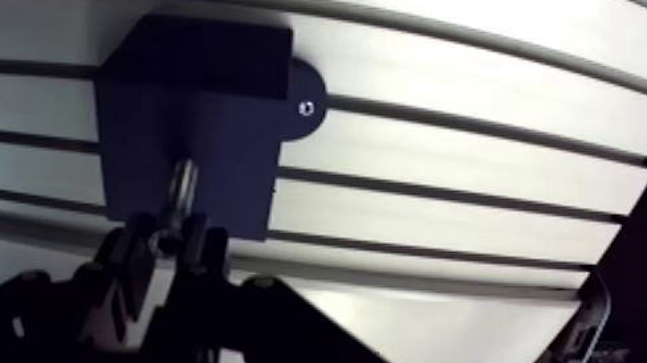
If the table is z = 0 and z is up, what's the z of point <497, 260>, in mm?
0 mm.
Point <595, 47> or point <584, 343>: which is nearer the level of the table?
Point <595, 47>.
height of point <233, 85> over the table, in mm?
64 mm.
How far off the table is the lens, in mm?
235 mm.
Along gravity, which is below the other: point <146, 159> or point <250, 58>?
Point <250, 58>.
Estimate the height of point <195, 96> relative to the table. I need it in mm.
70 mm.
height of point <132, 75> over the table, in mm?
65 mm.
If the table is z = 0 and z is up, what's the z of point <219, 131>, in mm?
71 mm.
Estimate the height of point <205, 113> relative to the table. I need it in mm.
70 mm.
